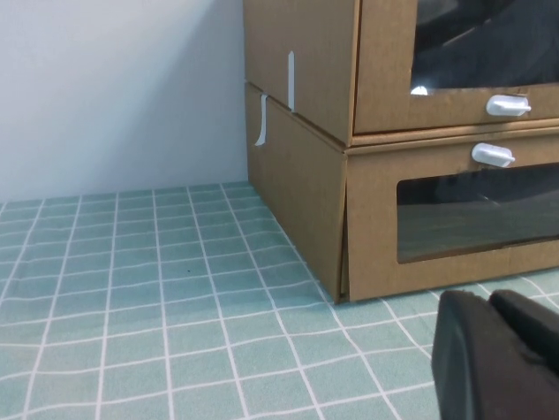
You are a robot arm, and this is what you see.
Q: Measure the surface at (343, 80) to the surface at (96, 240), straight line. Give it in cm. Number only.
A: 36.6
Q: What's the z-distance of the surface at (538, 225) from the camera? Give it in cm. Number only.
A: 53.1
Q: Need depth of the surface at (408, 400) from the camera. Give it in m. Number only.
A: 0.376
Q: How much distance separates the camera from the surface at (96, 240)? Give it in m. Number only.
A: 0.634
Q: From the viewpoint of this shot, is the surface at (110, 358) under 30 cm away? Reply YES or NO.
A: NO.
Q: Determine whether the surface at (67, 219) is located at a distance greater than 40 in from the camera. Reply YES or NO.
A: NO.
